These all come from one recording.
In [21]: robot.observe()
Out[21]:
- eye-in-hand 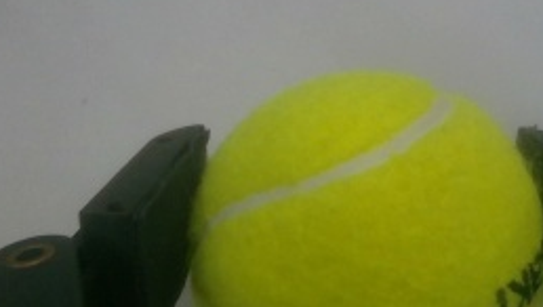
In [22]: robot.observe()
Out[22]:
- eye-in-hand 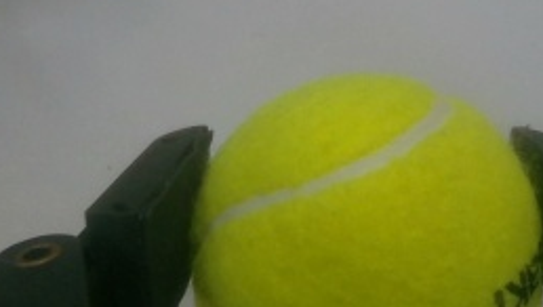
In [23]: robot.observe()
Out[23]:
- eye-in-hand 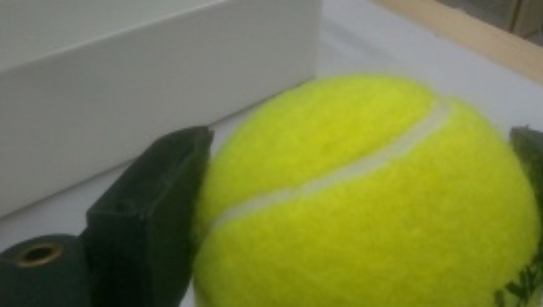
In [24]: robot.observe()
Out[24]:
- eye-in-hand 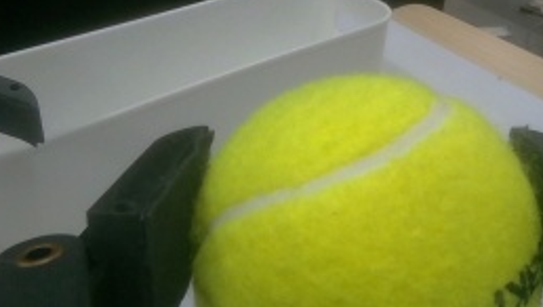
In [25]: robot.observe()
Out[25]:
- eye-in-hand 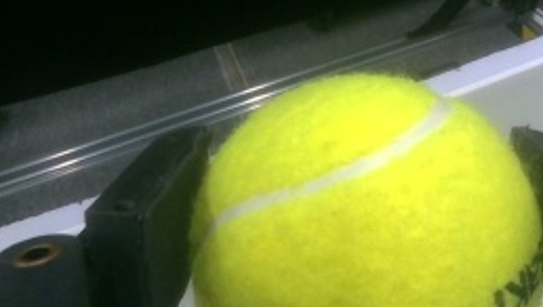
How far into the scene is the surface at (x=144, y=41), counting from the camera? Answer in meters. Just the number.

1.020

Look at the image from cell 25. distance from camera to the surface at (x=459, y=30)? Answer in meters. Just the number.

1.361

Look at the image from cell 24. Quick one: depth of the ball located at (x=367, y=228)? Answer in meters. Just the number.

0.054

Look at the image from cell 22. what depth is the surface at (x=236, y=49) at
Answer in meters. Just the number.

0.207

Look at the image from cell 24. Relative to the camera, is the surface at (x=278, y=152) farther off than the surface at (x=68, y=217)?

No.

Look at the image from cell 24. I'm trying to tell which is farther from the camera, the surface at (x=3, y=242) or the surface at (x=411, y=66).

surface at (x=411, y=66)

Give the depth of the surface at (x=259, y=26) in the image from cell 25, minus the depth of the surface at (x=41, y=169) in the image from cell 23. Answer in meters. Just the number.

0.828

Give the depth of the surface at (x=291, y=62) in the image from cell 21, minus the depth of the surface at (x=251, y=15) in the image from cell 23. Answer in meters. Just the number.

-0.137

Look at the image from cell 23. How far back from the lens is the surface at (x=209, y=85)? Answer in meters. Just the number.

0.309

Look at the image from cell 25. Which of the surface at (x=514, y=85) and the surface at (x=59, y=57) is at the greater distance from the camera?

surface at (x=59, y=57)

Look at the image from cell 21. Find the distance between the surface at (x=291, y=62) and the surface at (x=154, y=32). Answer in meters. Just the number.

0.051

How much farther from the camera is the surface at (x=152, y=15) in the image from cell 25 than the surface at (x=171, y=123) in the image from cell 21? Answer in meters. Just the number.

0.828

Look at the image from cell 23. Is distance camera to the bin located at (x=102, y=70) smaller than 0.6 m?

Yes.

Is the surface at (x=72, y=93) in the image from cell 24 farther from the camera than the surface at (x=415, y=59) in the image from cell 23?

No.

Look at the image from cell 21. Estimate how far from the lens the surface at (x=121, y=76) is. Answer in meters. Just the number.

0.156

